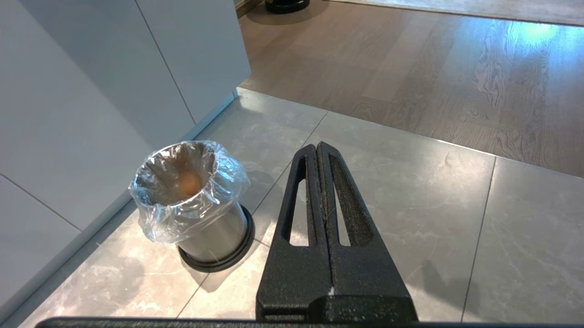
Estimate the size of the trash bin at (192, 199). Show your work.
Real size ≈ 34.9 cm
Edges: (176, 144), (215, 271)
Size in pixels = sqrt((215 - 176)^2 + (271 - 144)^2) = 133 px
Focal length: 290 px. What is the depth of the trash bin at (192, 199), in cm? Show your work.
Depth = focal length * real size / size in pixels = 290 * 34.9 / 133 = 76.1 cm
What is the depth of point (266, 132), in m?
1.109
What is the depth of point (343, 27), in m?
1.557
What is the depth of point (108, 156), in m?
0.809
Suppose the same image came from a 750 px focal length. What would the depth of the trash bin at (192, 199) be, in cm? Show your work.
Depth = focal length * real size / size in pixels = 750 * 34.9 / 133 = 196.8 cm
